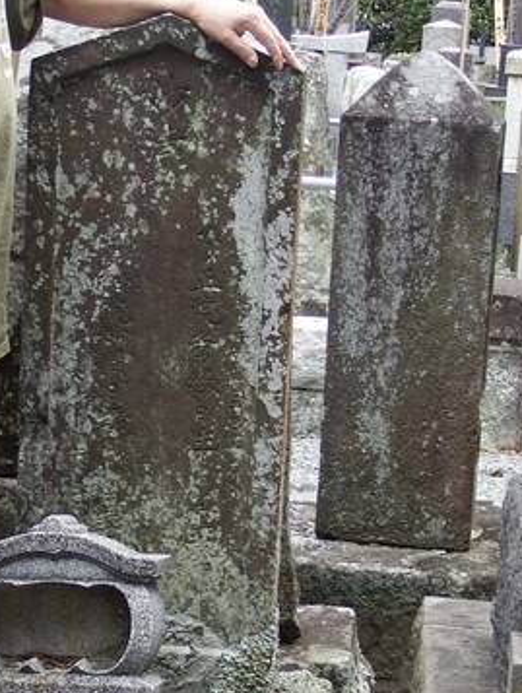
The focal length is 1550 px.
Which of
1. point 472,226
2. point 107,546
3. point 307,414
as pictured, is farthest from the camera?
point 307,414

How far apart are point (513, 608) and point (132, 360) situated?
0.86 metres

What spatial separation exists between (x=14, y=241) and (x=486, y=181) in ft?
5.35

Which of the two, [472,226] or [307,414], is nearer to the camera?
[472,226]

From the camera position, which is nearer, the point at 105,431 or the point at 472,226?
the point at 105,431

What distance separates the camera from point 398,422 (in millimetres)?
4565

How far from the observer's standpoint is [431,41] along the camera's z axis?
15.1m

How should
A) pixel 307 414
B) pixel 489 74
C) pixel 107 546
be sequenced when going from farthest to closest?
pixel 489 74 > pixel 307 414 > pixel 107 546

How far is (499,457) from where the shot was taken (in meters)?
6.33

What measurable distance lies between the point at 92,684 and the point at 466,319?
85.0 inches

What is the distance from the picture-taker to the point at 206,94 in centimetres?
284

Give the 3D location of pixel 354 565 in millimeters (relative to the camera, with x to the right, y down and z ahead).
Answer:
(253, 595, 4222)

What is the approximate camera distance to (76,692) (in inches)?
106

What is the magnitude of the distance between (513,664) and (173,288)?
91 centimetres

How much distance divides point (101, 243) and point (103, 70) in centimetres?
32

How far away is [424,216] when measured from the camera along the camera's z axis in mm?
4541

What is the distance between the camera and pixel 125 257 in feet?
9.52

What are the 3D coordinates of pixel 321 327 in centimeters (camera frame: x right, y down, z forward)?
(26, -8, 660)

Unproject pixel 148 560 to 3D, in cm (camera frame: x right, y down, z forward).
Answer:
(-20, 37, 272)

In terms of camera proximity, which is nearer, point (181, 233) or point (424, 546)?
point (181, 233)

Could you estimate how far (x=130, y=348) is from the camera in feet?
9.58

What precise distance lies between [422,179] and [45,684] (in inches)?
90.1

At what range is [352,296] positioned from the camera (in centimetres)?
459
